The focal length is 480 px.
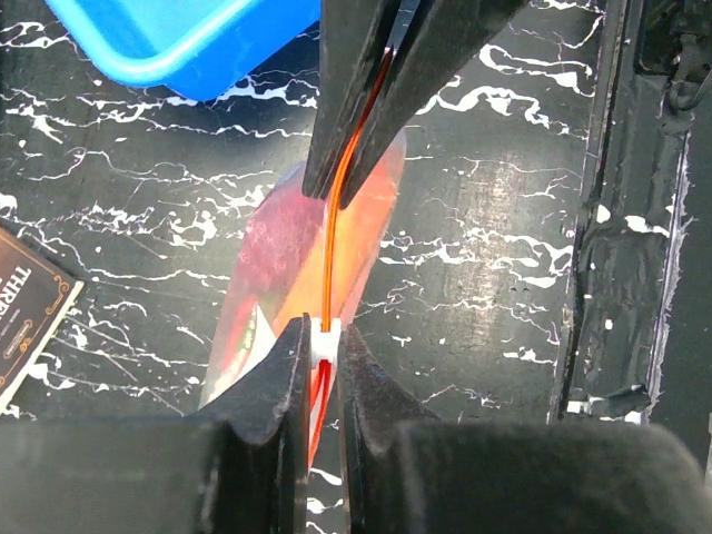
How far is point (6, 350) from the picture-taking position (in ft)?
1.320

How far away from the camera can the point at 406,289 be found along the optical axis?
41.6cm

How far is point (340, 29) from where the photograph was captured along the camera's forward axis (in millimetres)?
108

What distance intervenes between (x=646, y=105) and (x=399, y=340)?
0.295m

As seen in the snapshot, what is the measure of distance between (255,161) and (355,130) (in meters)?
0.312

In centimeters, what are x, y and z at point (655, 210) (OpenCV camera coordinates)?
(25.4, -4.8, 41.9)

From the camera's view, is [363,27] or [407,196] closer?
[363,27]

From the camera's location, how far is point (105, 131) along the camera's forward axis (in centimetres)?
42.7

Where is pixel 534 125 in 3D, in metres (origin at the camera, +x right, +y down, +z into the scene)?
(0.154, -0.123, 0.424)

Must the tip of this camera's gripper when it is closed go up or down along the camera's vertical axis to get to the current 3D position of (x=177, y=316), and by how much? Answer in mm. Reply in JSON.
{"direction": "down", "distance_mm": 23}

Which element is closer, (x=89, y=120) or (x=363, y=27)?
(x=363, y=27)

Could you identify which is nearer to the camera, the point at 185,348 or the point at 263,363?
the point at 263,363

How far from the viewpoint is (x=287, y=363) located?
106mm

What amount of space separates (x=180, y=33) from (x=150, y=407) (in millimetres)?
337

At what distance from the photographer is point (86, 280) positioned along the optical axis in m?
0.418

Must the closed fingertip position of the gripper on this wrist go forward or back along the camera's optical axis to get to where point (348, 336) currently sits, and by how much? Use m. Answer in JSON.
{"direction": "back", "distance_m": 0.021}

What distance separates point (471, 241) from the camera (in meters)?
0.418

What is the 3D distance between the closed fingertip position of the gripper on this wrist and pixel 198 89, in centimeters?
29.0

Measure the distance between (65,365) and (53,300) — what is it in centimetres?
5.9

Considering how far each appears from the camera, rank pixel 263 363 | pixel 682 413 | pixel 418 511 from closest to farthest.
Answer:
pixel 418 511, pixel 263 363, pixel 682 413

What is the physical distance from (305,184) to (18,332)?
0.391 meters

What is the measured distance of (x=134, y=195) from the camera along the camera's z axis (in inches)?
16.64

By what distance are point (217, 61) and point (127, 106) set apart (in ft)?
0.440

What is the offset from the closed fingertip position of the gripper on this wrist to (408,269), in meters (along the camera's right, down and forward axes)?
(0.054, -0.018, 0.268)

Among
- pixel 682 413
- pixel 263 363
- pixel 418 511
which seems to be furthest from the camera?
pixel 682 413

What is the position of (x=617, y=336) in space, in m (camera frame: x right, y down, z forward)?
(0.220, 0.059, 0.413)

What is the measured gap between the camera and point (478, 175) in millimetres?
422
